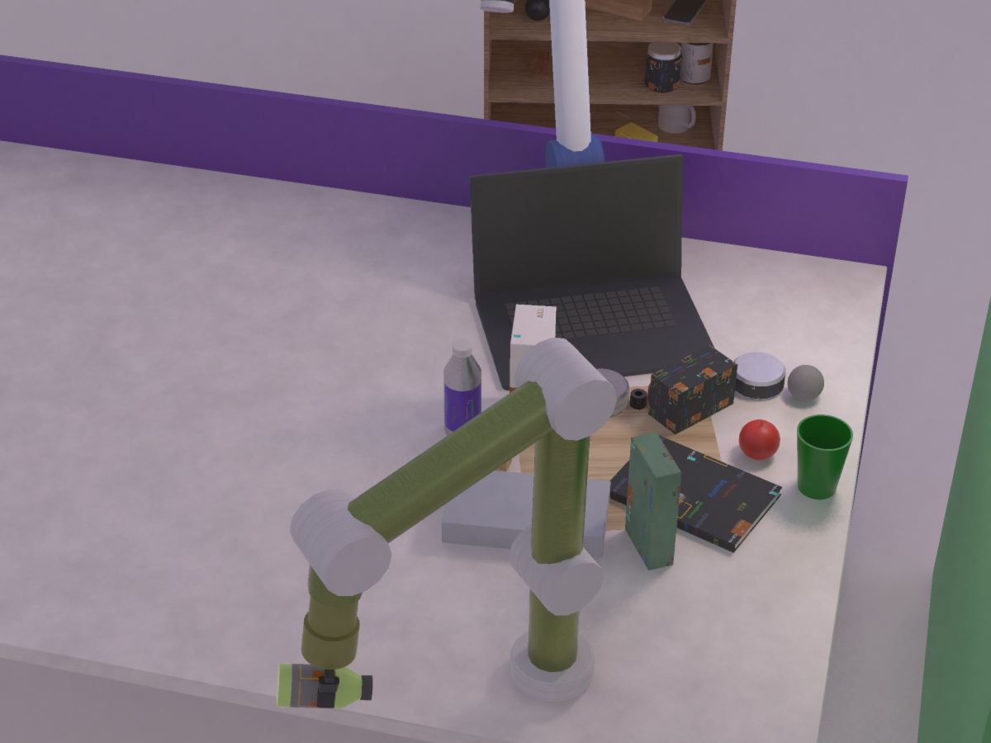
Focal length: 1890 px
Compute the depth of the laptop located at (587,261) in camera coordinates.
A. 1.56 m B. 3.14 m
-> B
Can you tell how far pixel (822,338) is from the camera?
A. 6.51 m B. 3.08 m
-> B
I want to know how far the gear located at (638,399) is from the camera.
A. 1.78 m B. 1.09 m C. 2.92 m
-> C
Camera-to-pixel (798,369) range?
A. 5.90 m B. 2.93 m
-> B
